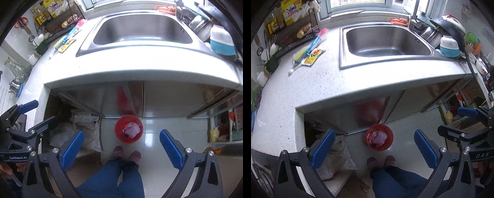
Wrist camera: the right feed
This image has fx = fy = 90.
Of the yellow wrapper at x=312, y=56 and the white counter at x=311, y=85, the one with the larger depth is the yellow wrapper.
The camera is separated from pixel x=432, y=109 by 999 mm.
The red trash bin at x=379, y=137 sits 764 mm from the camera.
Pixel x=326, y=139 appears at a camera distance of 88 mm.
